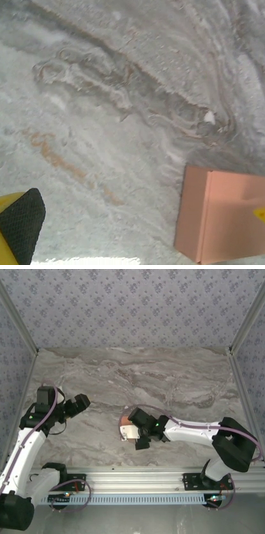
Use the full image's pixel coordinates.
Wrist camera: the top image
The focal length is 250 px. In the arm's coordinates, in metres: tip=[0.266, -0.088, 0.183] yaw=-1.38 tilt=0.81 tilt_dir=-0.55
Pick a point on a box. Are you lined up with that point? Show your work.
Box: at (229, 218)
Going straight down, the gripper lands at: (56, 167)
Error right in the picture: about 0.193 m
Error up in the picture: about -0.069 m
Picture right, in the arm's axes = (cos(yaw), sin(yaw)) = (cos(-1.38), sin(-1.38)) = (0.190, -0.982)
Picture up, in the arm's axes = (-sin(yaw), cos(yaw)) = (0.982, 0.190)
Move = error right * picture right + error up * picture up = 0.193 * (0.190, -0.982) + (-0.069) * (0.982, 0.190) = (-0.031, -0.203) m
New position = tip + move = (0.266, -0.088) + (-0.031, -0.203) = (0.235, -0.291) m
Length of the move = sqrt((-0.031)^2 + (-0.203)^2) = 0.205 m
Lined up (within 0.02 m)? 0.205 >= 0.02, so no
